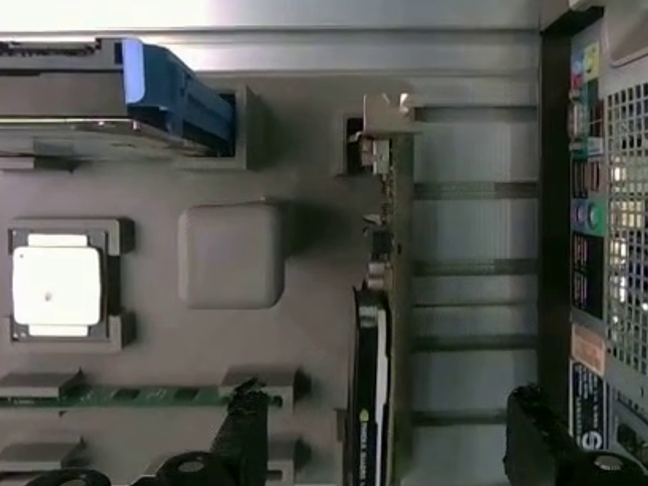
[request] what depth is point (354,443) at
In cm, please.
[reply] 25.1
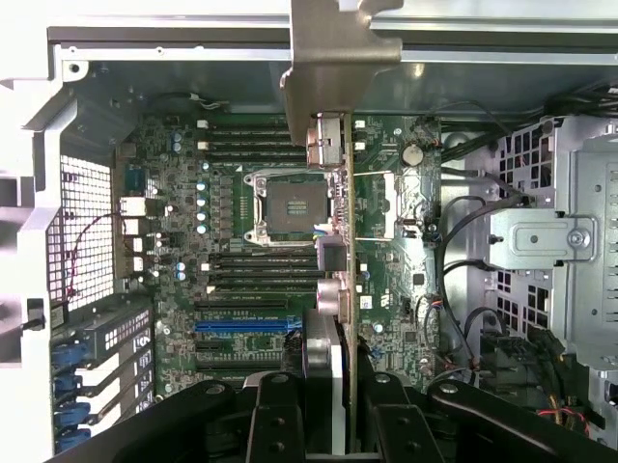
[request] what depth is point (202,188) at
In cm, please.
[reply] 36.2
